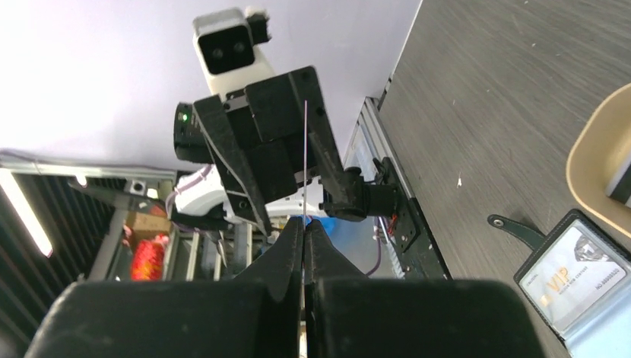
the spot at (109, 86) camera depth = 72.5 cm
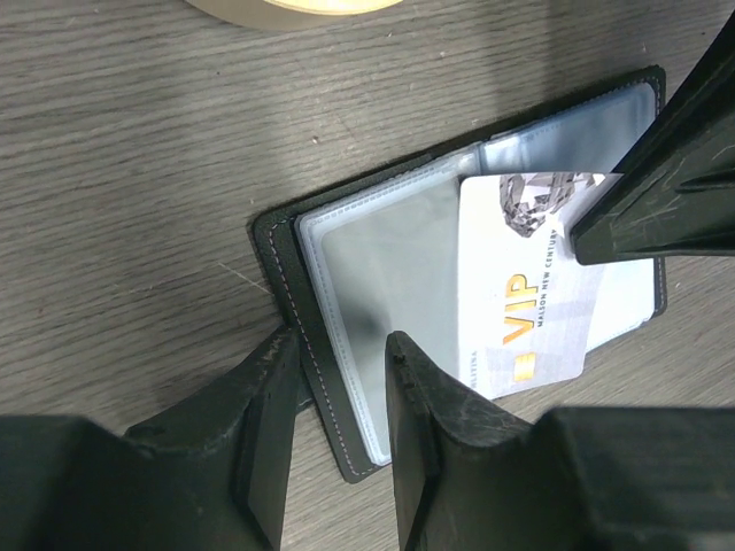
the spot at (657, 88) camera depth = 18.6 cm
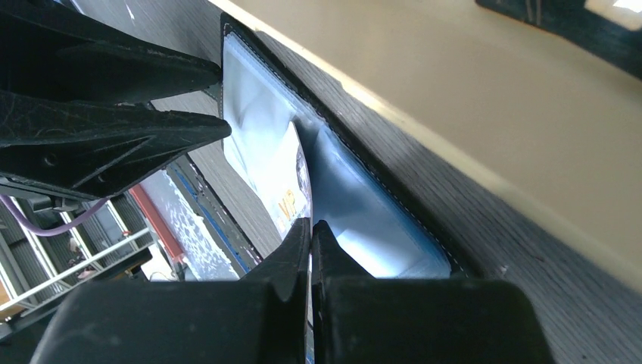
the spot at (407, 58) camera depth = 5.5 cm
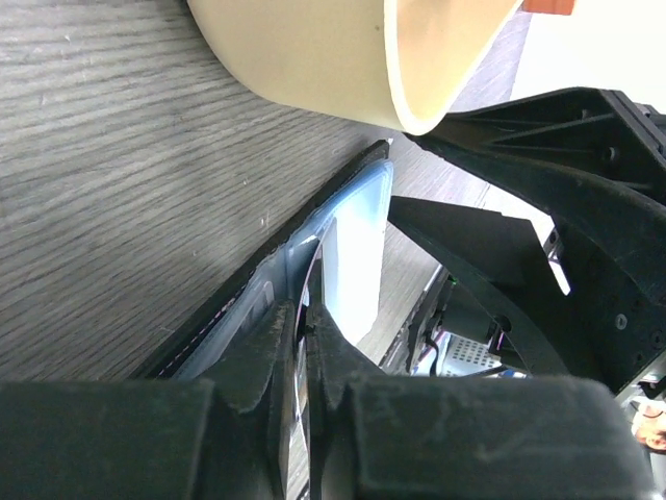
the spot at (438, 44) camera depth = 12.7 cm
